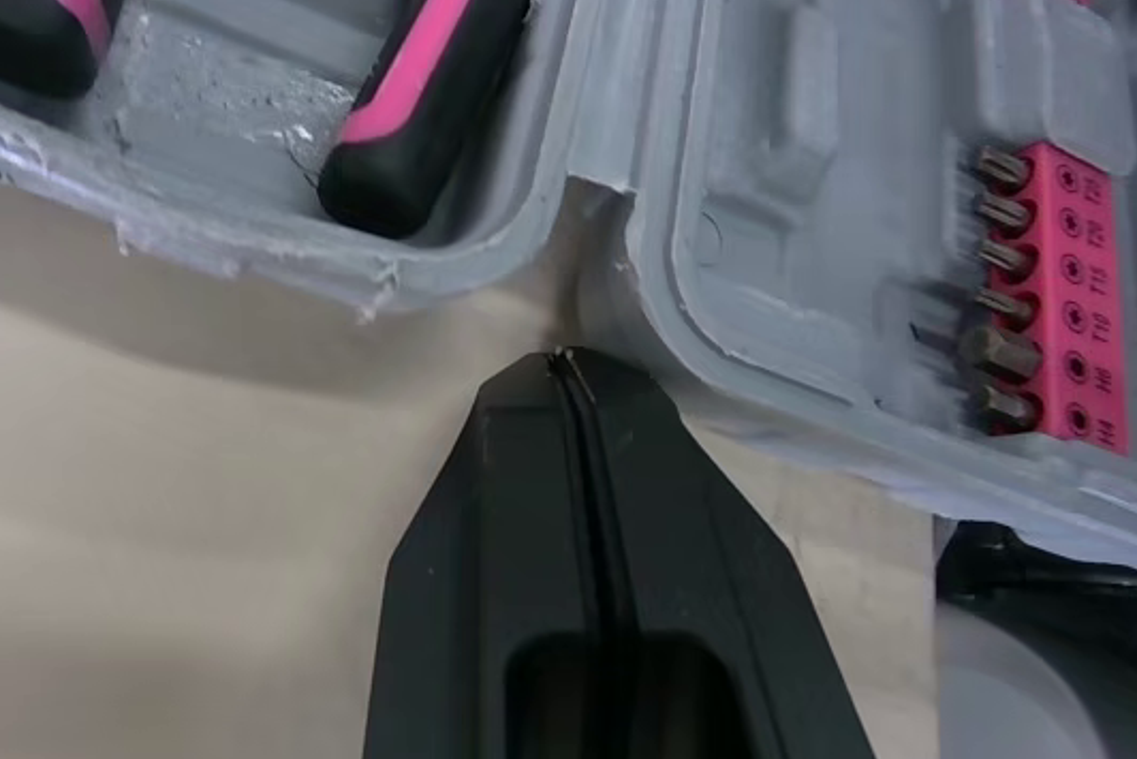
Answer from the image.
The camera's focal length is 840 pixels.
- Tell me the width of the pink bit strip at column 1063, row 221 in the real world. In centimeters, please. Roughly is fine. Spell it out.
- Two centimetres
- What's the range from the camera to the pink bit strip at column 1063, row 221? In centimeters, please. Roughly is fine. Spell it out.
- Twelve centimetres
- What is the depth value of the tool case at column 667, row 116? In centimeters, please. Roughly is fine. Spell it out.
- Ten centimetres
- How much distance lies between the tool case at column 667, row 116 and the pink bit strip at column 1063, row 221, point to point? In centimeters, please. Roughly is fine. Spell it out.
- Seven centimetres
